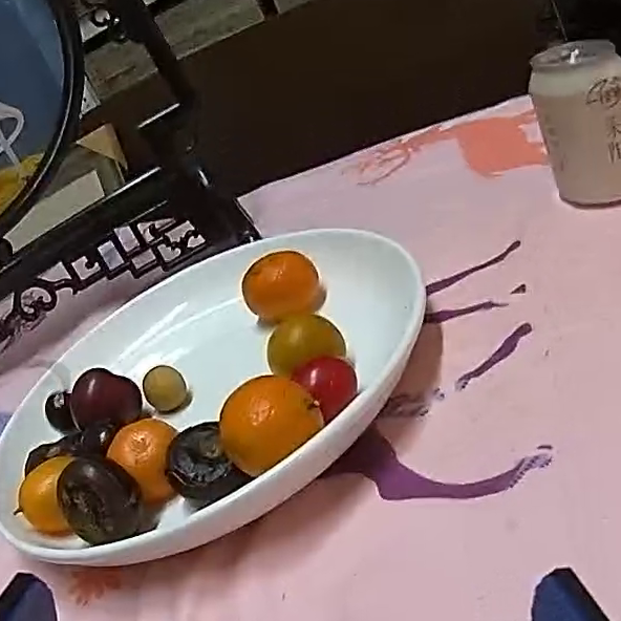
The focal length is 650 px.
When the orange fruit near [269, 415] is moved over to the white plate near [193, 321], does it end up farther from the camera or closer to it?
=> Farther.
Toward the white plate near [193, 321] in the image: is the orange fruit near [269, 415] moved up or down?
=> Up.
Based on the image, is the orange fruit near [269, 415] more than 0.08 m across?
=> Nope.
